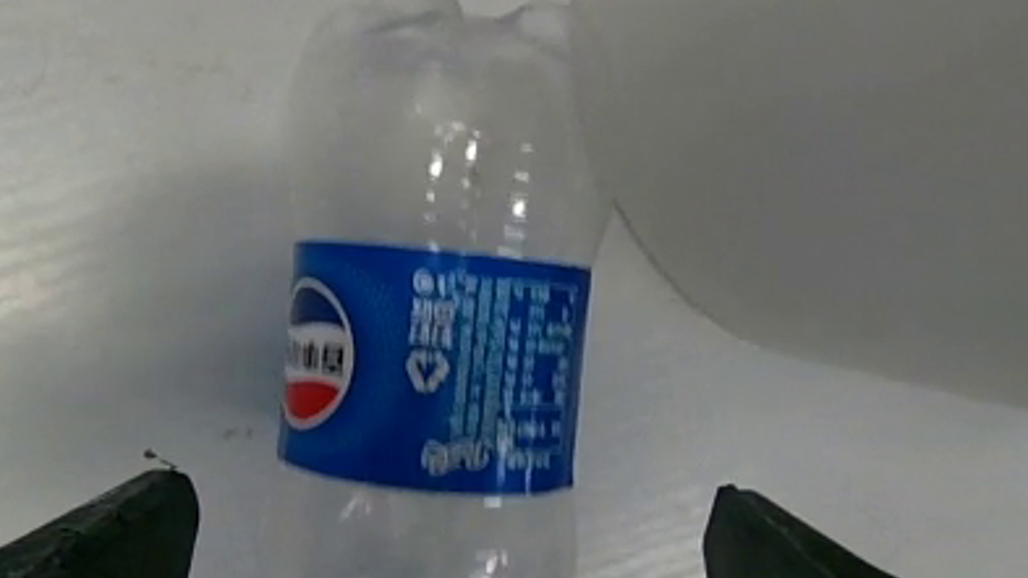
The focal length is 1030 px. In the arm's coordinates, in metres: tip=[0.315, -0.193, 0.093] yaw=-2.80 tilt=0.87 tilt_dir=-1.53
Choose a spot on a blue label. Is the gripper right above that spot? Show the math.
Blue label: pixel (430, 370)
Where the gripper would land: (402, 482)
Error right in the image ≈ 0.004 m
Error up in the image ≈ 0.020 m
Image right, in the arm's axes = (cos(yaw), sin(yaw)) = (cos(-2.80), sin(-2.80)) = (-0.942, -0.335)
Image up, in the arm's axes = (-sin(yaw), cos(yaw)) = (0.335, -0.942)
Move = error right × image right + error up × image up = 0.004 × (-0.942, -0.335) + 0.020 × (0.335, -0.942) = (0.003, -0.020) m
New position = tip + move = (0.315, -0.193) + (0.003, -0.020) = (0.318, -0.213) m
Length of the move = √(0.003² + (-0.020)²) = 0.02022 m
Lined up (within 0.02 m)? 0.02022 ≥ 0.02, so no
